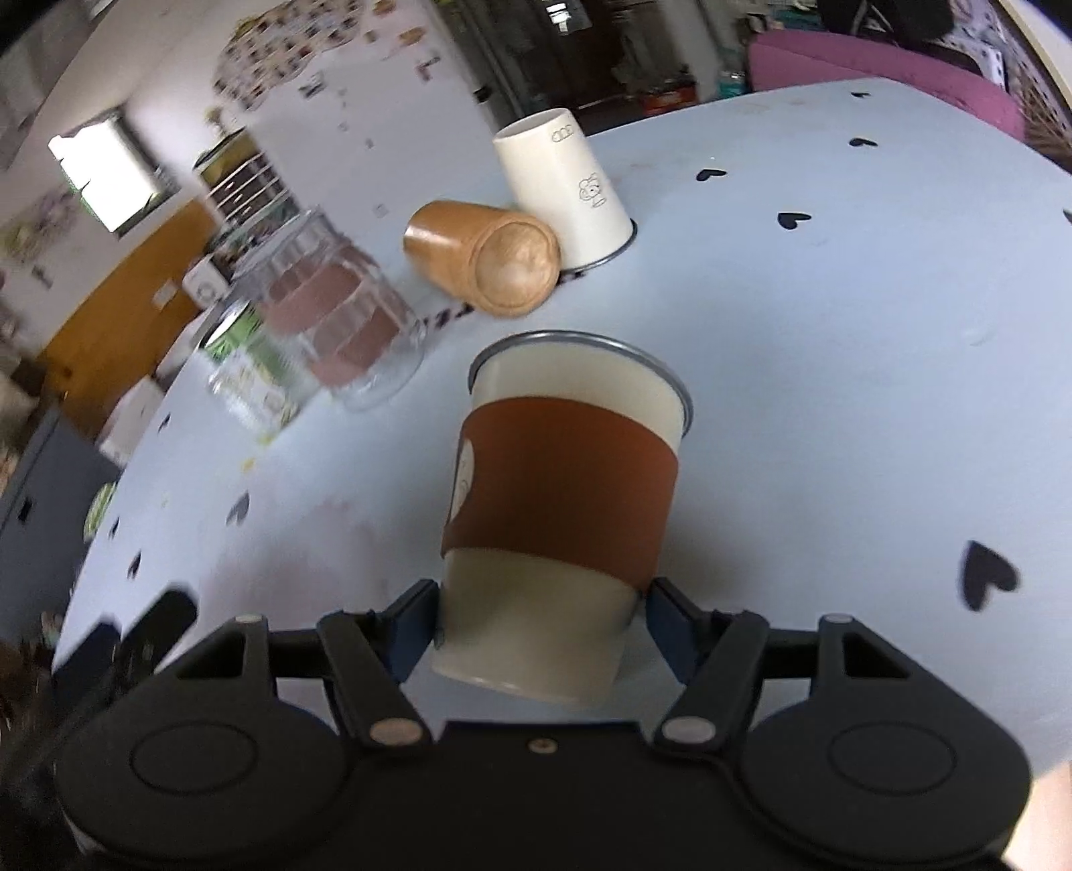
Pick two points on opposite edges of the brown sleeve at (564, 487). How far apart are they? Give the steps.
Physical size ≈ 5.2 cm
Edges: (472, 470), (669, 508)
Apparent size = sqrt((669 - 472)^2 + (508 - 470)^2) = 201 px
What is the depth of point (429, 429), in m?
0.275
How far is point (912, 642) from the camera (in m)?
0.119
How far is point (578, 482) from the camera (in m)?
0.114
